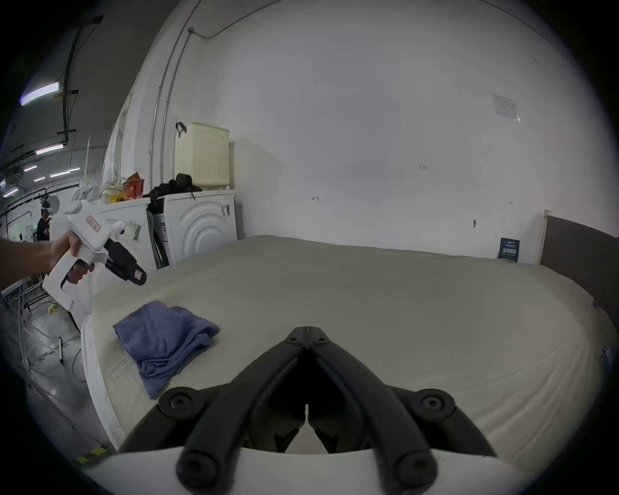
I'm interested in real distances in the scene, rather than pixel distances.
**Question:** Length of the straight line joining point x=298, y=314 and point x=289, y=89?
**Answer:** 54.4 in

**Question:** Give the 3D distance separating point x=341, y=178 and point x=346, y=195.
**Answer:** 4.2 in

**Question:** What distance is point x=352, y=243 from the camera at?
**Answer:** 42.8 in

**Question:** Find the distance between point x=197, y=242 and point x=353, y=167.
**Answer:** 40.2 in

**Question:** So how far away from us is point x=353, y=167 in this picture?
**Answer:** 38.1 in

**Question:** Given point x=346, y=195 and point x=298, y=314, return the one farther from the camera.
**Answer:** point x=346, y=195

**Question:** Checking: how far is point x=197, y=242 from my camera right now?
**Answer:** 38.0 in

